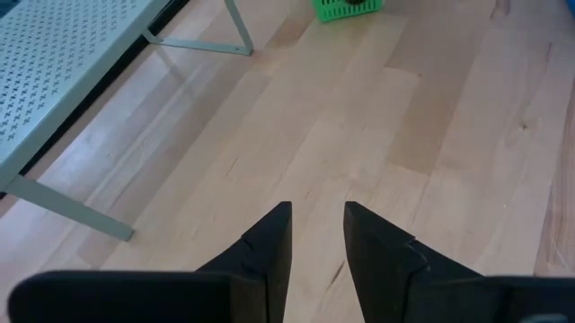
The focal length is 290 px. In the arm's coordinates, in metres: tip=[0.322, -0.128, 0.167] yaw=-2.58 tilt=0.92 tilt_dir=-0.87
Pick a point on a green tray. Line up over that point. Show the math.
Green tray: at (328, 14)
Spot straight below the gripper: (340, 290)
Error right in the image ≈ 0.020 m (as if seen from straight overhead; perspective puts the point's pixel left of the landing spot)
Error up in the image ≈ 0.374 m
Image right, in the arm's axes = (cos(yaw), sin(yaw)) = (cos(-2.58), sin(-2.58)) = (-0.846, -0.533)
Image up, in the arm's axes = (-sin(yaw), cos(yaw)) = (0.533, -0.846)
Move = error right * image right + error up * image up = 0.020 * (-0.846, -0.533) + 0.374 * (0.533, -0.846) = (0.182, -0.327) m
Goal = tip + move = (0.322, -0.128) + (0.182, -0.327) = (0.504, -0.455) m
Distance to move = sqrt(0.182^2 + (-0.327)^2) = 0.374 m
Lined up to begin with (within 0.02 m)? 0.374 >= 0.02, so no
